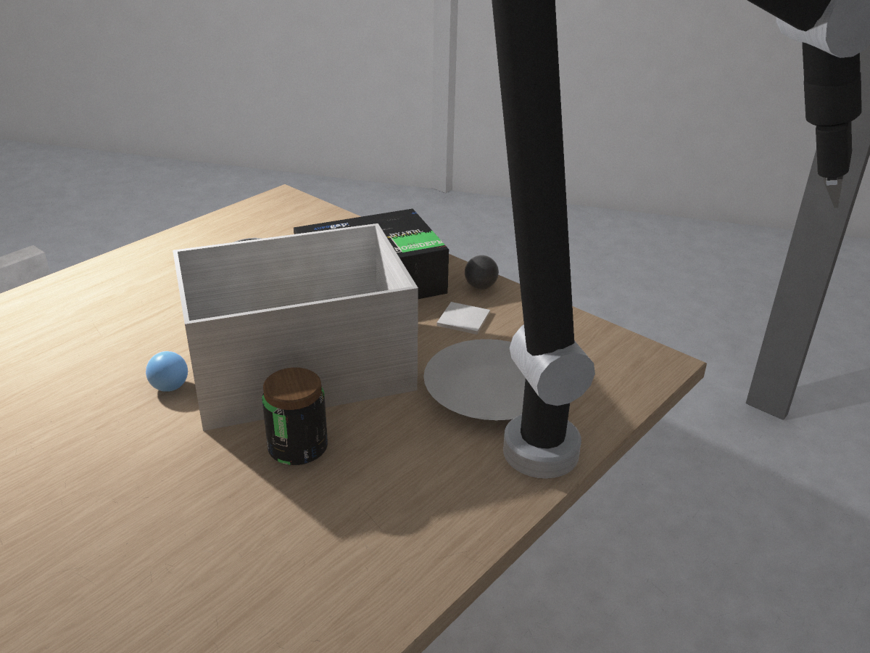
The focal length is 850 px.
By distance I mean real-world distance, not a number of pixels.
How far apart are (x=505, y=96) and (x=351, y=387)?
0.507m

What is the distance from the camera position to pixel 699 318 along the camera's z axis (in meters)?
2.911

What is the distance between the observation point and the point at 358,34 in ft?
11.452

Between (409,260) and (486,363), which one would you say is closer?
(486,363)

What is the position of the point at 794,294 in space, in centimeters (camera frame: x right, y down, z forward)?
(96.6, -8.7, 227.3)

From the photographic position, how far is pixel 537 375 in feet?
3.203

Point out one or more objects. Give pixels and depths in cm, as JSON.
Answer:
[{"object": "ball", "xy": [167, 371], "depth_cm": 116.4}]

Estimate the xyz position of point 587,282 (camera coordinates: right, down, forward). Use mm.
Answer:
(561, -161, 3106)

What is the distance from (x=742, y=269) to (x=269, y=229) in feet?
7.123

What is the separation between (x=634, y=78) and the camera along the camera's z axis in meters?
3.327

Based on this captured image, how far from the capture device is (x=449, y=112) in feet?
11.626

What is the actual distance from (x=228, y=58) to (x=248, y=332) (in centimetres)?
293.9

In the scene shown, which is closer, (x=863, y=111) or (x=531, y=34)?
(x=531, y=34)

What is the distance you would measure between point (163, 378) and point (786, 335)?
1.786 metres

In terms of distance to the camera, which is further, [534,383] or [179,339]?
[179,339]

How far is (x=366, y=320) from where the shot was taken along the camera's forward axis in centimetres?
111.9

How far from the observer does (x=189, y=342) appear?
1051 millimetres

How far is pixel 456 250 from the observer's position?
3.296m
